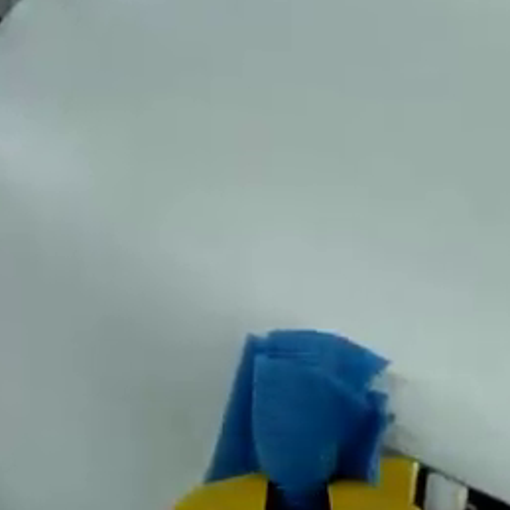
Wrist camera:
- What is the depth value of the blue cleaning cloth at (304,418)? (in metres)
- 0.102 metres
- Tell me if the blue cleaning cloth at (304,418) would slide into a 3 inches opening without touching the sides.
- yep
